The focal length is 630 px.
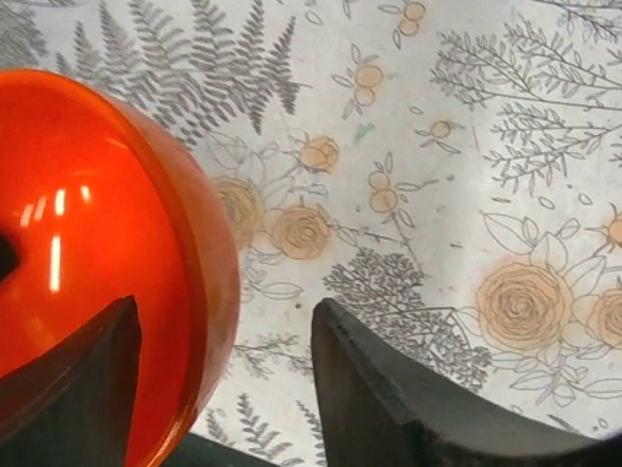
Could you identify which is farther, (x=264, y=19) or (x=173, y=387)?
(x=264, y=19)

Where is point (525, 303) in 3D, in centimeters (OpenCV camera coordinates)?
(9.4, 3.2, 29.4)

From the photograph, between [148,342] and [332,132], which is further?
[332,132]

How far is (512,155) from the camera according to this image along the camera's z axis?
0.298 metres

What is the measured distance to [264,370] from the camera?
0.314 metres

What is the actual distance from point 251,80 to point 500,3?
0.122 meters

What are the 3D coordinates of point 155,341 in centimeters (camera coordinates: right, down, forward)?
(-4.5, 3.1, 17.8)

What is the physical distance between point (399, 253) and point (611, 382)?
0.343 feet

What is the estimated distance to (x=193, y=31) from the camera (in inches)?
12.85

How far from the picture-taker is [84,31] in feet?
1.108

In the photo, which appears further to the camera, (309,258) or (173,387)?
(309,258)

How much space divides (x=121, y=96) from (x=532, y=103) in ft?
0.676

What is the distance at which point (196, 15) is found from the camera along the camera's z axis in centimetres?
32.7

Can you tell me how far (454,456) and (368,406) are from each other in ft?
0.102

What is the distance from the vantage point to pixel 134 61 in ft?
1.088

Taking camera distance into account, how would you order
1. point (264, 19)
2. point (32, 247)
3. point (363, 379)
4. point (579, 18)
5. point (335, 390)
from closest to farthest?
1. point (363, 379)
2. point (335, 390)
3. point (32, 247)
4. point (579, 18)
5. point (264, 19)

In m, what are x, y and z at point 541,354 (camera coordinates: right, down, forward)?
(0.101, 0.054, 0.293)

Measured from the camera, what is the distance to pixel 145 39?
0.331m

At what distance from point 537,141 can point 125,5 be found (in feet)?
0.728

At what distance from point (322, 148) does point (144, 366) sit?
0.166 m

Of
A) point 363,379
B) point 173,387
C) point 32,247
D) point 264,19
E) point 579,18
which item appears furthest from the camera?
point 264,19

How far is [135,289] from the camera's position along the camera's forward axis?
0.187 meters

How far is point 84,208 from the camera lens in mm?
190
